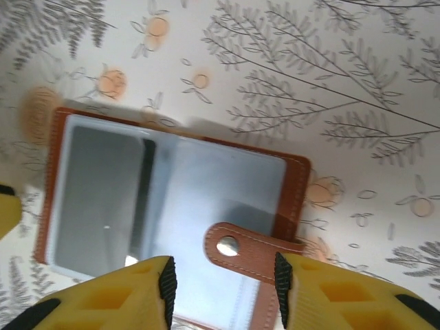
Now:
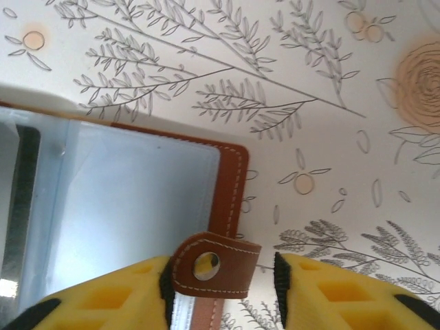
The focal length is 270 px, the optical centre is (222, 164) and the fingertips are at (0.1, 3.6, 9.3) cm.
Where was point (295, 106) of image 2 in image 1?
[418, 136]
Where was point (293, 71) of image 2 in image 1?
[419, 104]
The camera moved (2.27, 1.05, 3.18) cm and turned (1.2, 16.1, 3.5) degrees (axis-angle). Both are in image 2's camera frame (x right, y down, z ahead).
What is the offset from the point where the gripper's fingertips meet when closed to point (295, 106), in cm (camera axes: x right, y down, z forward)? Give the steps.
Match in image 1: (418, 136)
Lens distortion: small
With the camera's turn undone = (418, 136) rotated by (-1.2, -16.1, -3.5) degrees = (318, 137)
Parallax in y = 137 - 106 = 31 px
Pixels from centre = 137 - 164 = -27 px
Depth = (focal length · move down - pixels from centre · move ahead) / parallax = (270 · 1.05 - (-27) · 3.18) / 31 = (283.5 - (-85.86)) / 31 = 369.36 / 31 = 11.9 cm
Right of the camera = (x - centre x) · depth / focal length = (295 - 222) · 11.9 / 270 = 3.2 cm
Down from the camera = (y - centre y) · depth / focal length = (106 - 164) · 11.9 / 270 = -2.6 cm
From the fingertips = (right, down, depth) - fingertips = (3.2, -2.6, 11.9) - (0.1, 3.6, 9.3) = (3.1, -6.2, 2.6) cm
Would closing now pinch that exact spot? no
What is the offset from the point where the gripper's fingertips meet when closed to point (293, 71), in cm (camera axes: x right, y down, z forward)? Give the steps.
Match in image 1: (419, 104)
Lens distortion: small
With the camera's turn undone = (419, 104) rotated by (-1.2, -16.1, -3.5) degrees = (317, 110)
Parallax in y = 110 - 71 = 39 px
Pixels from centre = 110 - 164 = -54 px
Depth = (focal length · move down - pixels from centre · move ahead) / parallax = (270 · 1.05 - (-54) · 3.18) / 39 = (283.5 - (-171.72)) / 39 = 455.22 / 39 = 11.7 cm
Right of the camera = (x - centre x) · depth / focal length = (293 - 222) · 11.7 / 270 = 3.1 cm
Down from the camera = (y - centre y) · depth / focal length = (71 - 164) · 11.7 / 270 = -4.0 cm
From the fingertips = (right, down, depth) - fingertips = (3.1, -4.0, 11.7) - (0.1, 3.6, 9.3) = (3.0, -7.6, 2.4) cm
Would closing now pinch that exact spot? no
